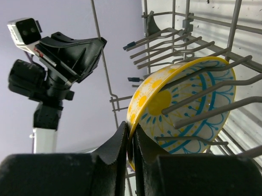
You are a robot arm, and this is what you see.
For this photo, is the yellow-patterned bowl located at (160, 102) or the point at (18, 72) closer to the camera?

The yellow-patterned bowl located at (160, 102).

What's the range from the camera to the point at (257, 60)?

0.170 meters.

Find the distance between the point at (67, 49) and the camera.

0.297 meters.

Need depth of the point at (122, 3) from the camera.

0.601 meters.

